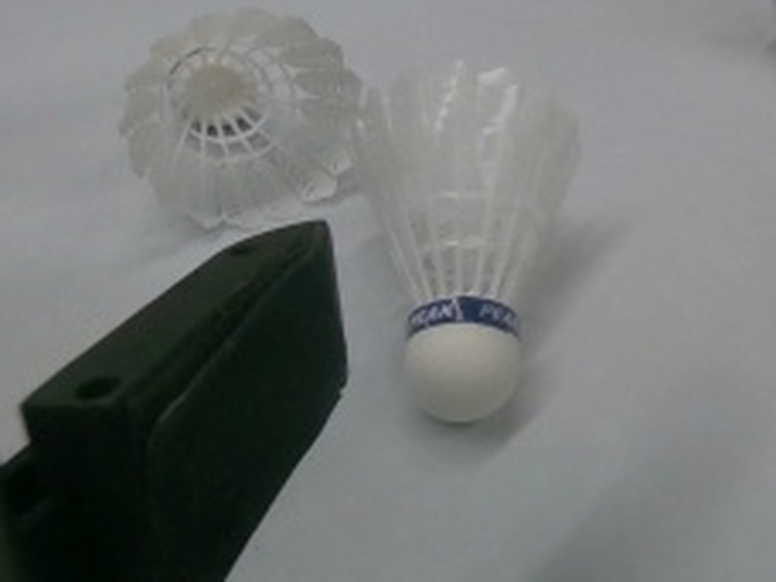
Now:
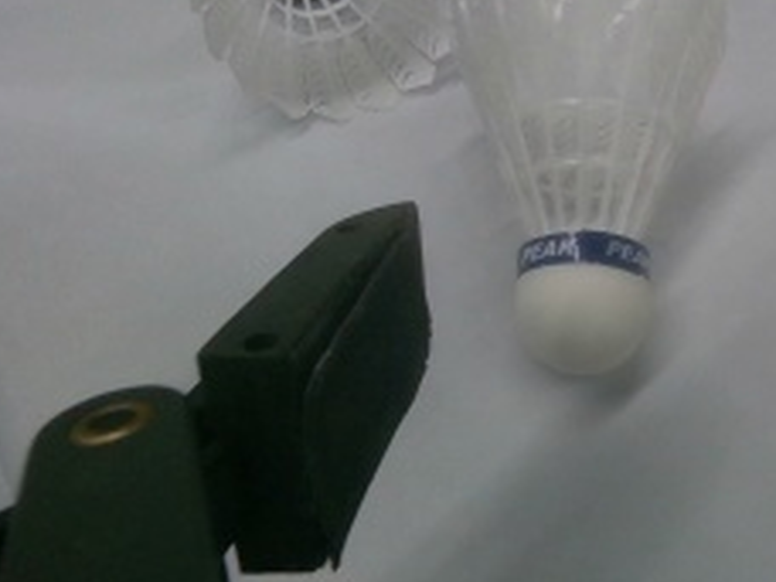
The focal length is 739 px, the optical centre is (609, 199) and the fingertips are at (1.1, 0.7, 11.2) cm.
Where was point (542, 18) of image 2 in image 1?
[425, 131]
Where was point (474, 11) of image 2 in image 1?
[369, 128]
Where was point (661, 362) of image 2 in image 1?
[532, 413]
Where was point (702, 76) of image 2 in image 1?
[560, 175]
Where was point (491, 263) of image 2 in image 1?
[386, 339]
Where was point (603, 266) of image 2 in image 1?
[477, 324]
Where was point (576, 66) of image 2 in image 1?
[454, 167]
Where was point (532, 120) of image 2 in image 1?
[418, 212]
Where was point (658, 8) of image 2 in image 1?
[519, 120]
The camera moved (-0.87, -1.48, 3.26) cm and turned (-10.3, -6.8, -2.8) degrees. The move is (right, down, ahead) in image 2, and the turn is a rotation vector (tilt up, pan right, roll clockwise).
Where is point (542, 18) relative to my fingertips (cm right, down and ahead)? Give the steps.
Match in image 1: (425, 131)
Lens distortion: small
With the camera's turn undone = (425, 131) rotated by (10.3, 6.8, 2.8) degrees = (518, -11)
Disparity in y = -11 − 18 = -29 px
Pixels from centre = -11 − 199 = -210 px
Depth = (focal length × move down − pixels from centre × move ahead) ÷ disparity = (739 × (-1.48) − (-210) × 3.26) ÷ (-29) = (-1093.72 − (-684.6)) ÷ (-29) = -409.12 ÷ (-29) = 14.1 cm
Right of the camera = (x − centre x) × depth ÷ focal length = (542 − 609) × 14.1 ÷ 739 = -1.3 cm
Down from the camera = (y − centre y) × depth ÷ focal length = (18 − 199) × 14.1 ÷ 739 = -3.5 cm
From the fingertips = (right, down, depth) − fingertips = (-1.3, -3.5, 14.1) − (1.1, 0.7, 11.2) = (-2.4, -4.2, 2.9) cm
Between the fingers? no
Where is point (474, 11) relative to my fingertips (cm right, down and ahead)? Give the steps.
Match in image 1: (369, 128)
Lens distortion: small
With the camera's turn undone = (369, 128) rotated by (10.3, 6.8, 2.8) degrees = (463, -15)
Disparity in y = -15 − 11 = -26 px
Pixels from centre = -15 − 199 = -214 px
Depth = (focal length × move down − pixels from centre × move ahead) ÷ disparity = (739 × (-1.48) − (-214) × 3.26) ÷ (-26) = (-1093.72 − (-697.64)) ÷ (-26) = -396.08 ÷ (-26) = 15.2 cm
Right of the camera = (x − centre x) × depth ÷ focal length = (474 − 609) × 15.2 ÷ 739 = -2.8 cm
Down from the camera = (y − centre y) × depth ÷ focal length = (11 − 199) × 15.2 ÷ 739 = -3.9 cm
From the fingertips = (right, down, depth) − fingertips = (-2.8, -3.9, 15.2) − (1.1, 0.7, 11.2) = (-3.9, -4.6, 4.0) cm
Between the fingers? no
